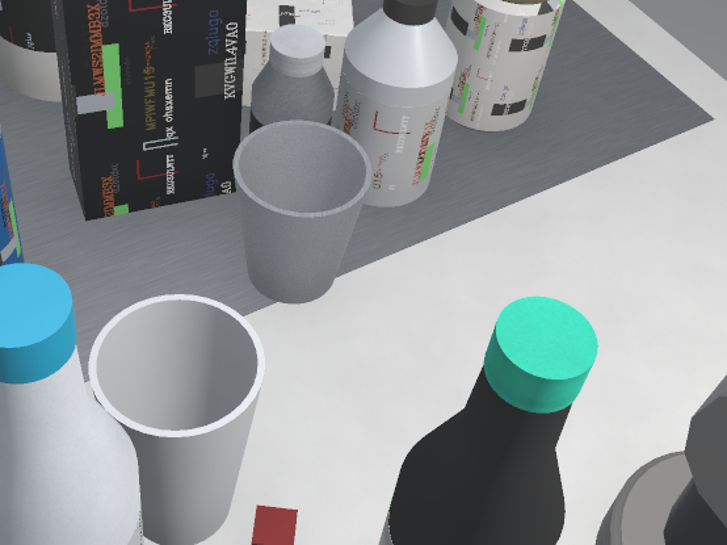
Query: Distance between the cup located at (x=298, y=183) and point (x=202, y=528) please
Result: 20.6 cm
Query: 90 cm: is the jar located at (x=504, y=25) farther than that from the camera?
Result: No
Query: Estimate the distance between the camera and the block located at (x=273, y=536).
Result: 48.6 cm
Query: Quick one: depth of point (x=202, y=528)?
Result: 48.8 cm
